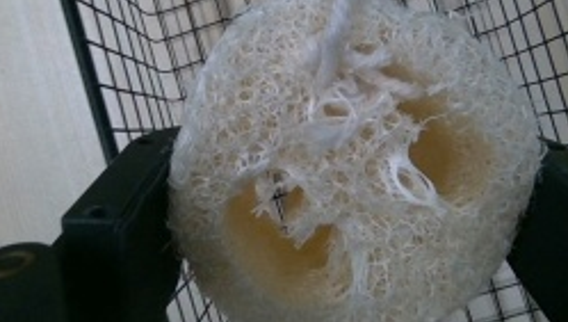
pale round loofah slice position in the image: (354,176)
